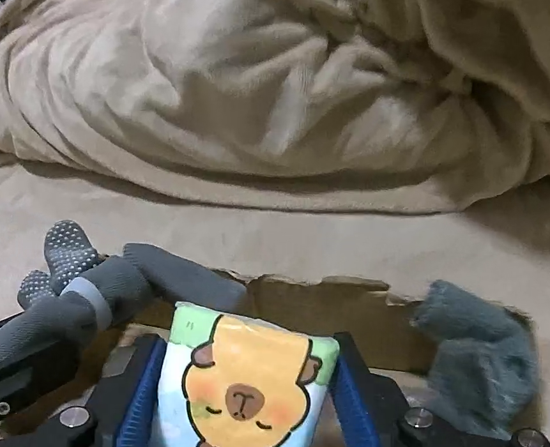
[request] How far off is the capybara drawing from whoever took this picture?
[reply] approx. 93 mm
[request] Give a pixel on a grey-blue cloth, and its distance along the optical axis in millimetres.
[reply] (482,352), 121 mm
[request] Could you tell me how far apart the spot at (129,412) and the spot at (197,442) really are?
[reply] approx. 22 mm
[request] Do you have the open cardboard box in sight? Write 1 for yes and 0 for no.
[reply] 1
